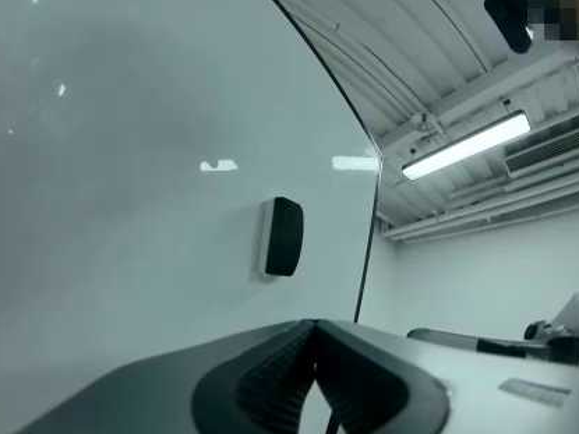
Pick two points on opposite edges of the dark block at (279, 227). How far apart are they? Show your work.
Real size ≈ 11.6 cm
Endpoints: (273, 277), (283, 196)
Apparent size = √((283 − 273)² + (277 − 196)²) = 82 px
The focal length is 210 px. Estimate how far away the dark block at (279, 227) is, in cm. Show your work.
Depth = focal length × real size / apparent size = 210 × 11.6 / 82 = 29.7 cm
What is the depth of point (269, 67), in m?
0.310
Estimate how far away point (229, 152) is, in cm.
25.3
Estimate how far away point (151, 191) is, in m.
0.179
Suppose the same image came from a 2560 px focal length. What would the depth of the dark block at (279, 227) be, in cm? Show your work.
Depth = focal length × real size / apparent size = 2560 × 11.6 / 82 = 362.1 cm
